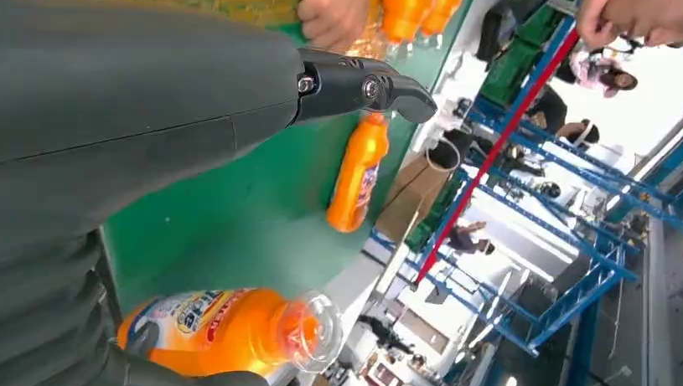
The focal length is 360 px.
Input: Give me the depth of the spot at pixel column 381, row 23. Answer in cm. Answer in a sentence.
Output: I'd say 53.4 centimetres.
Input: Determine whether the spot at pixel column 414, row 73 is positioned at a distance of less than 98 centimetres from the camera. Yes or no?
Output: yes
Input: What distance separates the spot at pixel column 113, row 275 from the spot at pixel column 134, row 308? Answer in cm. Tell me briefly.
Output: Around 8.1 centimetres.
